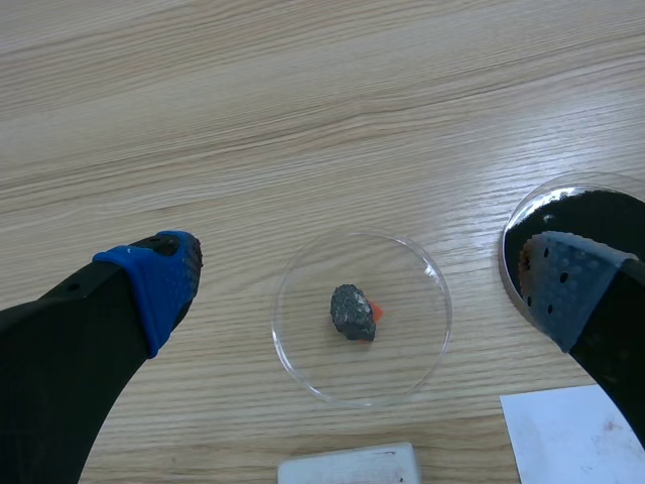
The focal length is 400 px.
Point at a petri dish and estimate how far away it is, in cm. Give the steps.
Position in the image: (379, 372)
Edges: (273, 317), (450, 317)
Apparent size = 450 - 273 = 177 px
Real size: about 9.3 cm
Distance from the camera = focal length * real size / apparent size = 400 * 9.3 / 177 = 21.0 cm
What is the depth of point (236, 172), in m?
0.255
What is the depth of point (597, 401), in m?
0.174
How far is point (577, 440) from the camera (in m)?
0.171
